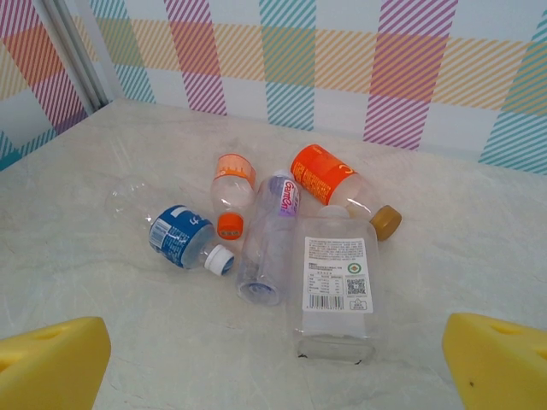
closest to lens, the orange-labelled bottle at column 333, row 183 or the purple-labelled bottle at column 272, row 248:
The purple-labelled bottle
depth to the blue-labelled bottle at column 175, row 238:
36 cm
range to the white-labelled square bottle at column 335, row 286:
31 cm
